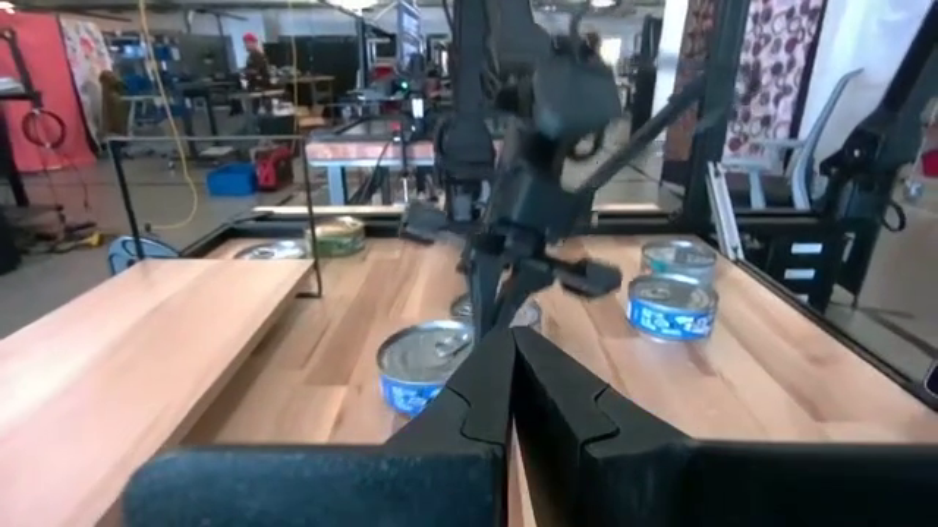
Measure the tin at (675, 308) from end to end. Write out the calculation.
True size ≈ 8.1 cm
Edge pixels: (626, 308), (715, 308)
Size in the image = 715 − 626 = 89 px
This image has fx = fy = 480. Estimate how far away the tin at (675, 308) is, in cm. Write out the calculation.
Distance from the camera = focal length × true size ÷ size in the image = 480 × 8.1 ÷ 89 = 43.7 cm
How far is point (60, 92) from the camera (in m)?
4.04
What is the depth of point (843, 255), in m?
0.74
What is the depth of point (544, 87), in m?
0.32
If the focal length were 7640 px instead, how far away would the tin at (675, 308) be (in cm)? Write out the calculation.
Distance from the camera = focal length × true size ÷ size in the image = 7640 × 8.1 ÷ 89 = 695.3 cm
